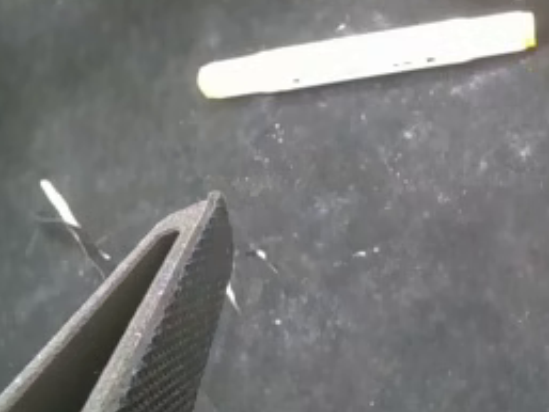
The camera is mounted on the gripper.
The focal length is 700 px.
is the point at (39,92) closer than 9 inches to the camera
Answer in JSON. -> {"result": false}
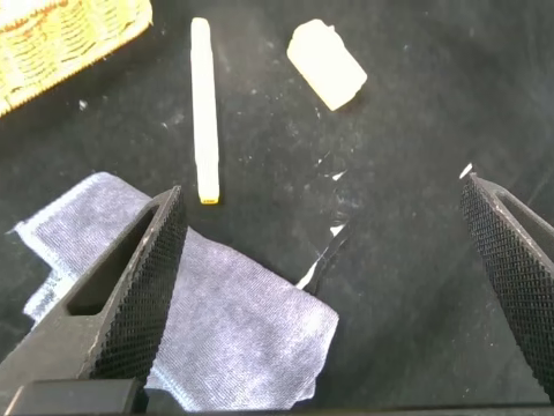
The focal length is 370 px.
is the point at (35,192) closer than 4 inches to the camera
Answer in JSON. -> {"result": false}
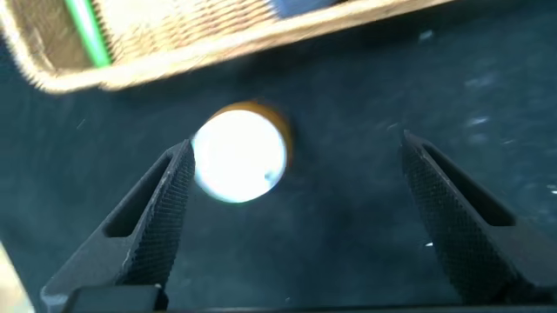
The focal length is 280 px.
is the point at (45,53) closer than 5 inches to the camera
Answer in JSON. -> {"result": false}
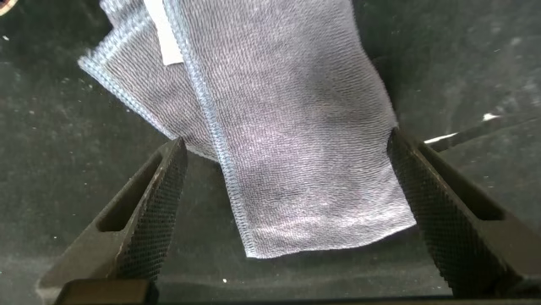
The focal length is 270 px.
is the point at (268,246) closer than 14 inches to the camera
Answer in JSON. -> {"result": true}
